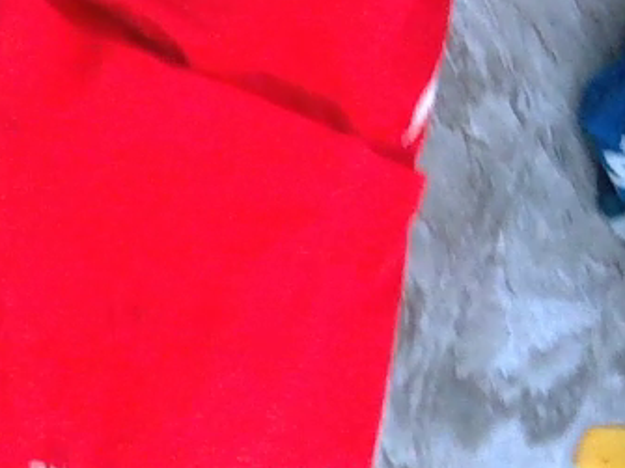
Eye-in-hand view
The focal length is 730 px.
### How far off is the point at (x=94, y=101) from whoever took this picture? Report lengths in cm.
21 cm

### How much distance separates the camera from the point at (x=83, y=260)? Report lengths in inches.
9 in

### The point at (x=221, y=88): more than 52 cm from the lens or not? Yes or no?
No

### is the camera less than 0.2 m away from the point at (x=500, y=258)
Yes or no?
No

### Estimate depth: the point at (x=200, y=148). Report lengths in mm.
243 mm

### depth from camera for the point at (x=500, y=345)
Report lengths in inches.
18 in

